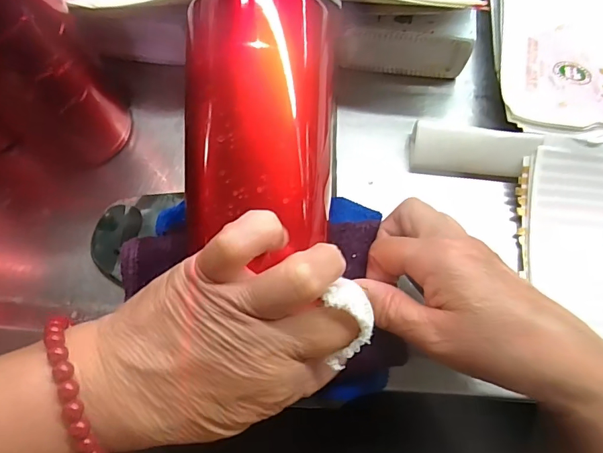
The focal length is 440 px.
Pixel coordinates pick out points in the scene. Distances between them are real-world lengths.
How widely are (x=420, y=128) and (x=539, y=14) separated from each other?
0.164m

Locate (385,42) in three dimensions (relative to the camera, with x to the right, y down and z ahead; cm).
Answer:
(6.7, -14.7, 35.0)

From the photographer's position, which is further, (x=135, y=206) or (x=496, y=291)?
(x=135, y=206)

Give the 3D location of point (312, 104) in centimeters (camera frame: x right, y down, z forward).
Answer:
(0.6, -6.8, 24.5)

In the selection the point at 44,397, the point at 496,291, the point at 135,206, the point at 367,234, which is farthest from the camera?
the point at 135,206

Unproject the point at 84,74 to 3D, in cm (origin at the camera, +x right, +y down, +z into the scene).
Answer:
(-14.4, -10.1, 29.2)

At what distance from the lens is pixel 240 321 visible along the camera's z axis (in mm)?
180

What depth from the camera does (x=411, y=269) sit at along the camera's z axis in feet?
0.763

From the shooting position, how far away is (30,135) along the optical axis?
0.328m

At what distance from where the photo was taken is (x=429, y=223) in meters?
0.256

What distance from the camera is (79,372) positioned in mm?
182

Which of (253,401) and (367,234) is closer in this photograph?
(253,401)

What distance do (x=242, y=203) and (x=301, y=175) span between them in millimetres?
42

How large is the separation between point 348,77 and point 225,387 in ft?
0.952

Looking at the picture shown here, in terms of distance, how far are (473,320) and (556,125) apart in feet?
0.655

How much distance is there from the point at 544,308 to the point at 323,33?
0.187m

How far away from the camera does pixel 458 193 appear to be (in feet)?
1.223

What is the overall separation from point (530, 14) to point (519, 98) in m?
0.102

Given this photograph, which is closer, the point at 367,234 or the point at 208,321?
the point at 208,321

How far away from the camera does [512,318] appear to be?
19.9 centimetres

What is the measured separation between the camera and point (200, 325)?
183 millimetres

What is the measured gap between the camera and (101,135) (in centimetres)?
34.4

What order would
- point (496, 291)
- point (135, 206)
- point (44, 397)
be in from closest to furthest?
point (44, 397)
point (496, 291)
point (135, 206)
